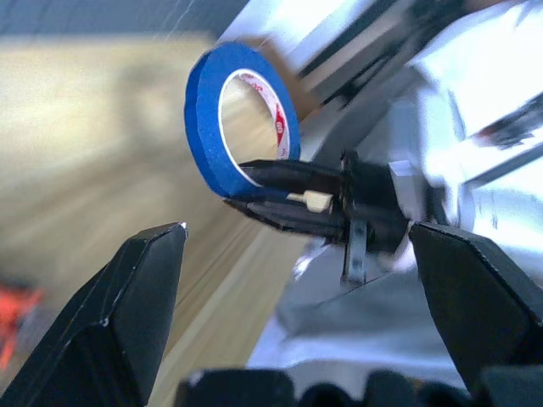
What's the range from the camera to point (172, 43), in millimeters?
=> Approx. 387 mm.
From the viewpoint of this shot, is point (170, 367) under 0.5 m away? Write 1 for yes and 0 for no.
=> 1
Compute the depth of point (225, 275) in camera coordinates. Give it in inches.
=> Approx. 11.3 in.
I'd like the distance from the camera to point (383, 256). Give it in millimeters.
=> Approx. 212 mm.
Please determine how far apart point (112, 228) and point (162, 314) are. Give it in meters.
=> Approx. 0.173 m.
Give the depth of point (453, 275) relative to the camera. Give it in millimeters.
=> Approx. 83 mm.
